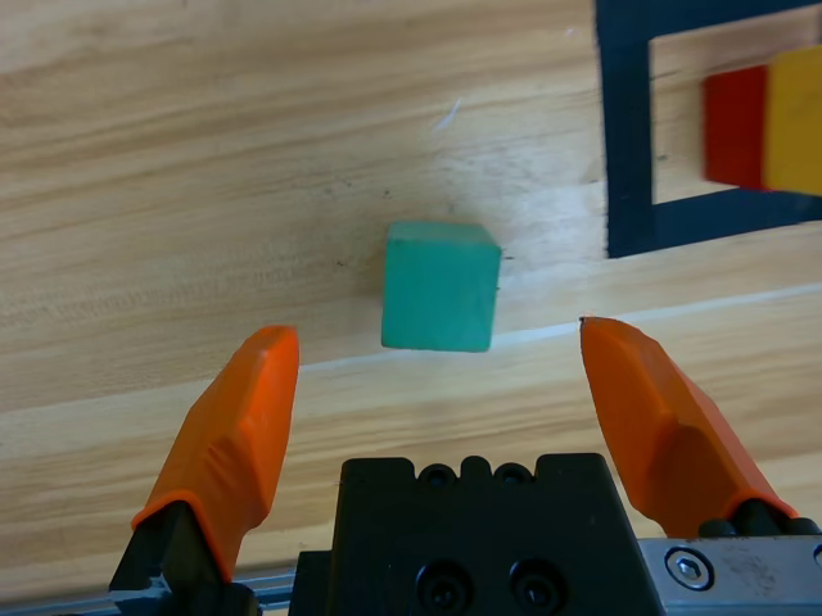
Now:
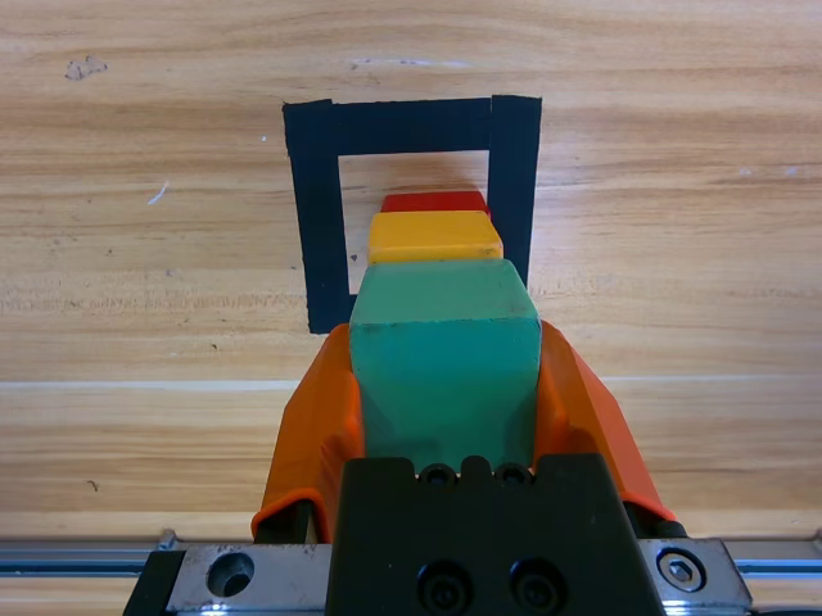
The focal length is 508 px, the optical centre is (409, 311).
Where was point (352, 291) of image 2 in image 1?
[657, 200]
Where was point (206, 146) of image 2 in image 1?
[504, 51]
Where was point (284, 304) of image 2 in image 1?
[579, 228]
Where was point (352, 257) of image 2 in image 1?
[659, 158]
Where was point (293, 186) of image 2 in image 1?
[600, 83]
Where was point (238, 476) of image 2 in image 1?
[510, 452]
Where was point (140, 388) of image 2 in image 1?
[407, 357]
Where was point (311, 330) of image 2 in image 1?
[610, 255]
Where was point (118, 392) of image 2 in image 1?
[382, 366]
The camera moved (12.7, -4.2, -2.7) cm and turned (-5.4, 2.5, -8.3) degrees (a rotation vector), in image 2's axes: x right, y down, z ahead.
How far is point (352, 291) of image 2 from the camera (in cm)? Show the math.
Same point in image 1: (657, 200)
Lens distortion: small
Corrected for the turn = (657, 200) rotated by (5.4, -2.5, 8.3) degrees = (652, 188)
Parallax in x = 652 - 352 = 300 px
Pixels from centre = 652 - 409 = 243 px
Depth = (focal length * move right - pixels from centre * move ahead) / parallax = (508 * 12.7 - 243 * (-2.7)) / 300 = (6451.6 - (-656.1)) / 300 = 7107.7 / 300 = 23.7 cm
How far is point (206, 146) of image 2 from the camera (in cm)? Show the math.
Same point in image 1: (504, 51)
Lens distortion: small
Corrected for the turn = (504, 51) rotated by (5.4, -2.5, 8.3) degrees = (527, 6)
Parallax in x = 527 - 206 = 321 px
Pixels from centre = 527 - 409 = 118 px
Depth = (focal length * move right - pixels from centre * move ahead) / parallax = (508 * 12.7 - 118 * (-2.7)) / 321 = (6451.6 - (-318.6)) / 321 = 6770.2 / 321 = 21.1 cm
